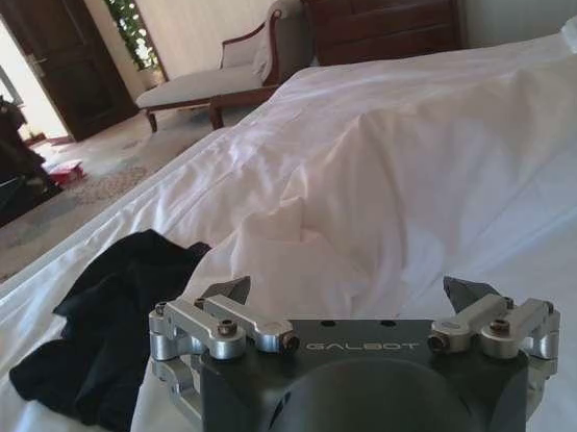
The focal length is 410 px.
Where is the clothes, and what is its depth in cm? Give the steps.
Location: (109, 338)
Endpoints: (64, 414), (143, 232)
Size in the image = sqrt((143 - 64)^2 + (414 - 232)^2) = 198 px
Actual size ≈ 26.9 cm
Depth = focal length * actual size / size in the image = 410 * 26.9 / 198 = 55.7 cm
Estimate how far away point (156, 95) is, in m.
3.889
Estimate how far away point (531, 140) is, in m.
0.420
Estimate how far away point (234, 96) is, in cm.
207.5
